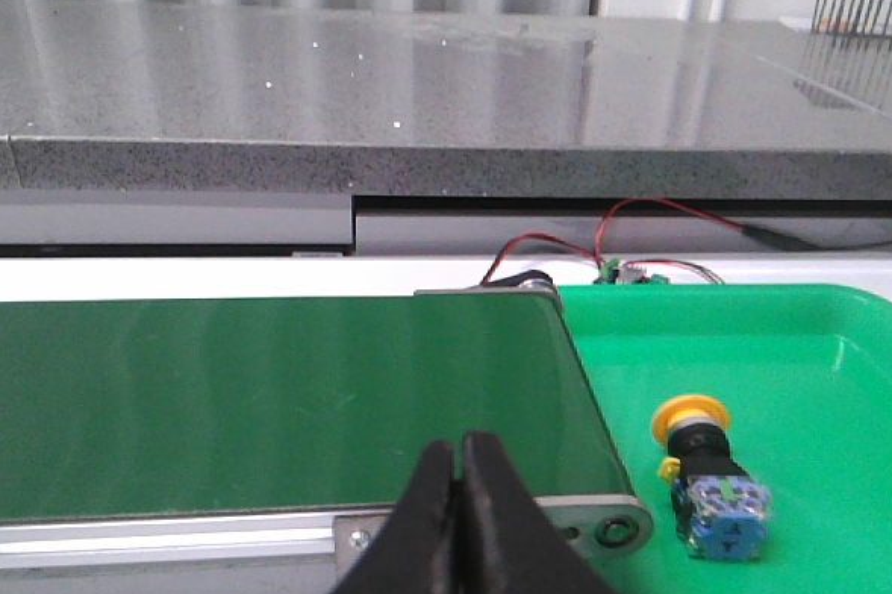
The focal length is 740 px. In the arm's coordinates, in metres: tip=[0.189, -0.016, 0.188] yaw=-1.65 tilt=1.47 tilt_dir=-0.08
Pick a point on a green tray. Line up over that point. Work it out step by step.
Green tray: at (827, 376)
Going straight down, the gripper lands: below the image
Gap right in the image ~ 0.217 m
Gap up in the image ~ 0.294 m
Image right, in the arm's axes = (cos(yaw), sin(yaw)) = (cos(-1.65), sin(-1.65)) = (-0.079, -0.997)
Image up, in the arm's axes = (-sin(yaw), cos(yaw)) = (0.997, -0.079)
Move = gap right * image right + gap up * image up = 0.217 * (-0.079, -0.997) + 0.294 * (0.997, -0.079) = (0.276, -0.240) m
New position = tip + move = (0.189, -0.016) + (0.276, -0.240) = (0.465, -0.256) m
Length of the move = sqrt(0.276**2 + (-0.240)**2) = 0.366 m
Lined up before the move (within 0.02 m)? 0.366 >= 0.02, so no
